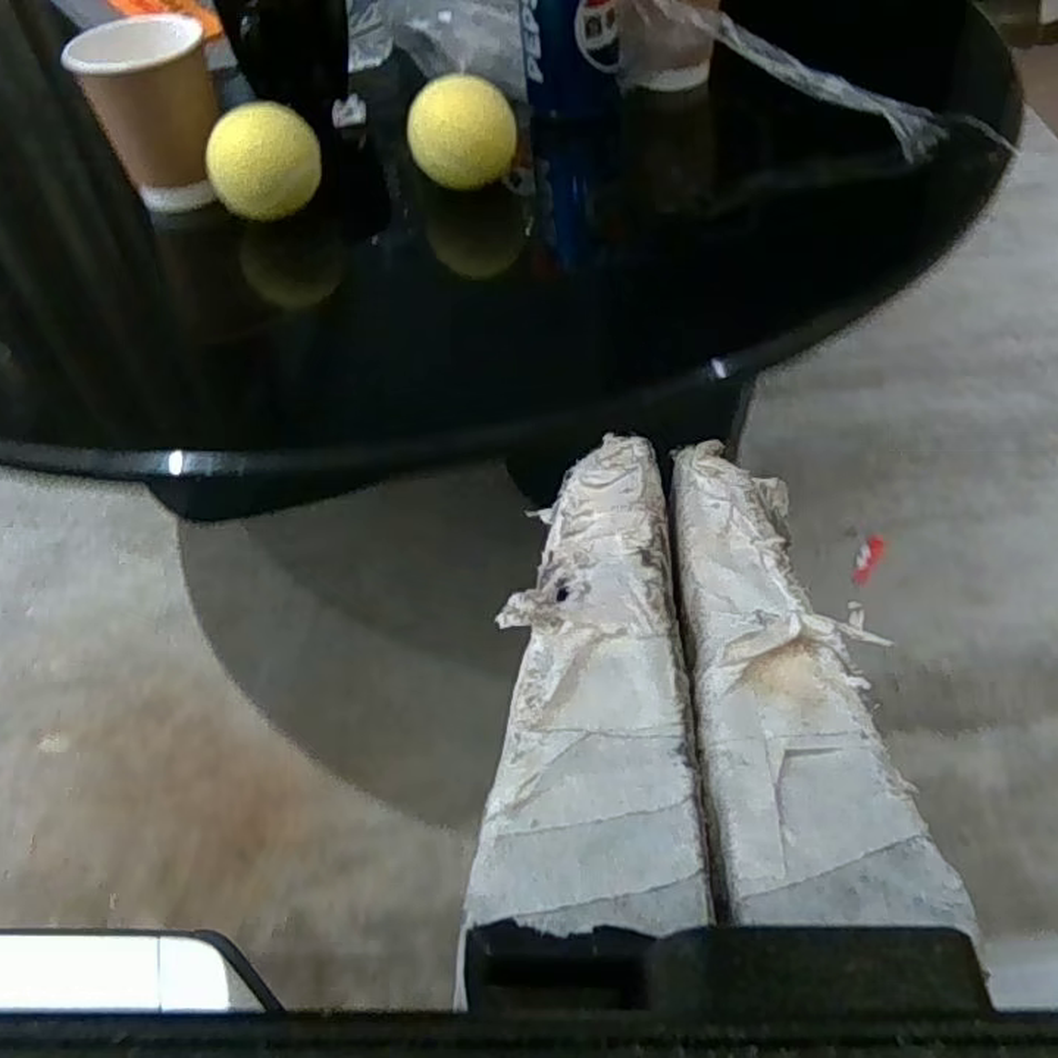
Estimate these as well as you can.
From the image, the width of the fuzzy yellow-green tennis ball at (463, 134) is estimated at 7 cm.
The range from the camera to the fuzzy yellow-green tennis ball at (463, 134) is 56 cm.
